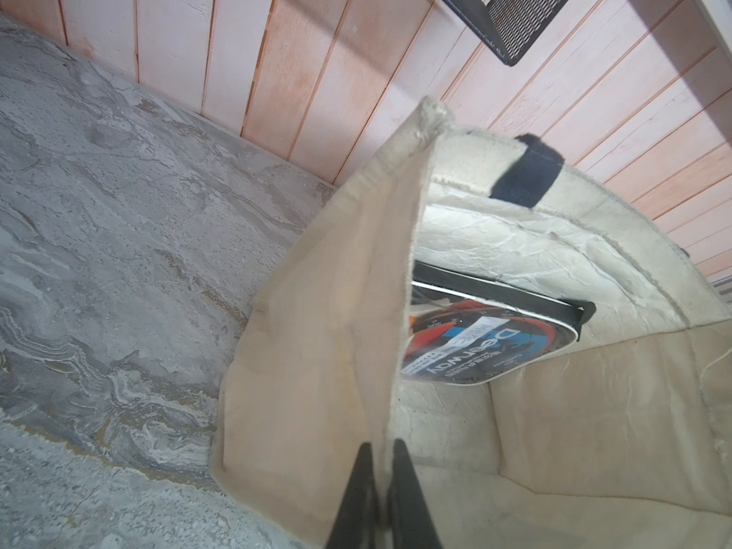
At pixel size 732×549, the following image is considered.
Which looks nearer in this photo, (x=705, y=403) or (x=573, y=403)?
(x=705, y=403)

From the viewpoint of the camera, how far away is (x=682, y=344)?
20.7 centimetres

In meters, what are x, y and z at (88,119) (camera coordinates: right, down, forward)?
(-0.274, -0.144, 0.325)

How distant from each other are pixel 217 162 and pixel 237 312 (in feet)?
0.593

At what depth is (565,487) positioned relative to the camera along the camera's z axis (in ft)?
0.842

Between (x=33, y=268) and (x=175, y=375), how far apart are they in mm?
126

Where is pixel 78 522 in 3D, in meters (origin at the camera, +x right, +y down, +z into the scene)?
(-0.175, 0.141, 0.195)

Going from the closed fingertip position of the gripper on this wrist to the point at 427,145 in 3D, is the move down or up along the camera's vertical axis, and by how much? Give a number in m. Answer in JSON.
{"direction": "up", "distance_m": 0.092}

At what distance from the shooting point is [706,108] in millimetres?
340

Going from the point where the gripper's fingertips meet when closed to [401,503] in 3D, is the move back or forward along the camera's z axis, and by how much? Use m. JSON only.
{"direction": "back", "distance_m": 0.027}

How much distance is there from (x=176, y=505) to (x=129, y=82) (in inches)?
16.17

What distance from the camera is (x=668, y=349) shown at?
213 millimetres

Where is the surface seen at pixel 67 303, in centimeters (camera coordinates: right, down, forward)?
(-22.3, 2.0, 24.5)

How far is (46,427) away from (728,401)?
1.427 feet

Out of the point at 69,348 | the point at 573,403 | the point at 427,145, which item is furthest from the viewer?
the point at 573,403

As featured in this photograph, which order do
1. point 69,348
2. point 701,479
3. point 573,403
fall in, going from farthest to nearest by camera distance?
point 573,403, point 69,348, point 701,479

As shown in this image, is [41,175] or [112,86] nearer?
[41,175]

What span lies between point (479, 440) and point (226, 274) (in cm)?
31.9

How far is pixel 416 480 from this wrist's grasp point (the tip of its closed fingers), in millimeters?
20

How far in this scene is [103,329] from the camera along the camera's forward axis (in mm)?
247

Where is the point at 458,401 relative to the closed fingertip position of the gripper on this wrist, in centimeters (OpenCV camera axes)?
(10.4, 8.8, 26.0)

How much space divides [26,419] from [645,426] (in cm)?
42.1

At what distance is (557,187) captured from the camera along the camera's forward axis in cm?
13.5

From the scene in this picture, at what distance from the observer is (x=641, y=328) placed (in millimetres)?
228

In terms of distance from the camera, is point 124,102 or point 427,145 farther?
point 124,102

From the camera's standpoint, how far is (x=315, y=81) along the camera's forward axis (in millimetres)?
368

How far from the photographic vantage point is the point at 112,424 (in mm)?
224
